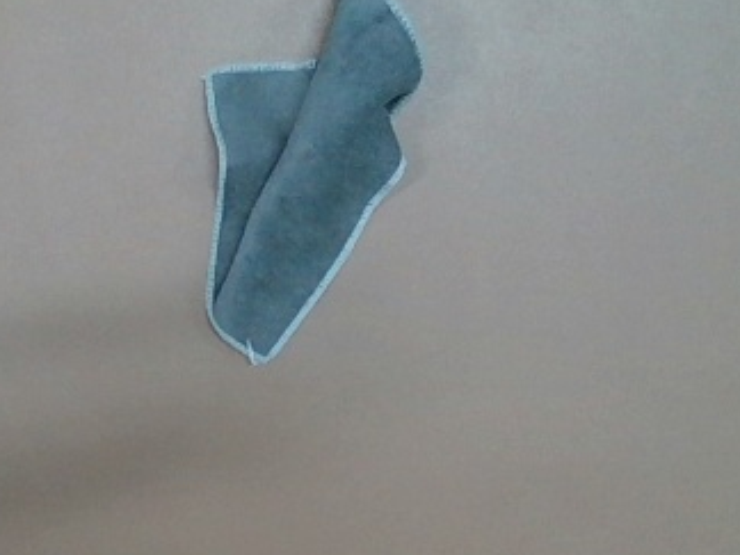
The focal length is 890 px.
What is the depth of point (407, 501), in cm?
65.9
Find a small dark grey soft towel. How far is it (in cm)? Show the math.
Location: (302, 131)
Endpoints: (221, 171), (403, 169)
Span in the image = sqrt((403 - 221)^2 + (171 - 169)^2) = 182 px
Real span: about 12.4 cm
Distance = focal length * real span / span in the image = 890 * 12.4 / 182 = 60.6 cm
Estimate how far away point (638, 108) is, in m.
0.597
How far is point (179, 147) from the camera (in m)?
0.611
